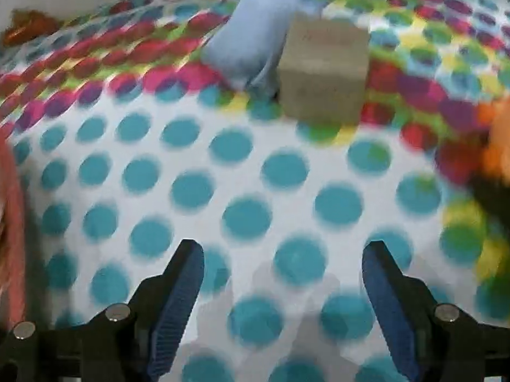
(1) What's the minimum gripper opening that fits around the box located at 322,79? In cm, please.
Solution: 4.4cm.
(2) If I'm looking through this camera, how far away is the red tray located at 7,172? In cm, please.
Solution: 14.1cm.
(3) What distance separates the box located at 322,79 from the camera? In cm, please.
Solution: 16.3cm.
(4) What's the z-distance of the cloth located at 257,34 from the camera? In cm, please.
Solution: 18.1cm.
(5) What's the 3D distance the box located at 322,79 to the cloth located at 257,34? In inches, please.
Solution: 1.9in.
